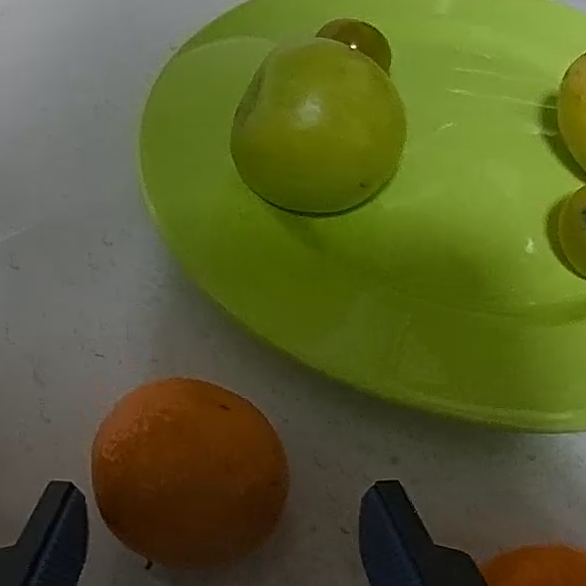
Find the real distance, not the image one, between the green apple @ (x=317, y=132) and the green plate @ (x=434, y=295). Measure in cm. Approximately 5.4 cm.
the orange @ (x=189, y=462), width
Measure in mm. 38 mm, roughly.
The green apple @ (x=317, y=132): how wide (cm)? 4.5 cm
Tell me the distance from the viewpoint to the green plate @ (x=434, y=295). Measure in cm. 16.1 cm.
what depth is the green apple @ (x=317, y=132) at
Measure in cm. Its depth is about 15.0 cm.
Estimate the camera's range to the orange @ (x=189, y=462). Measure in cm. That's 11.2 cm.
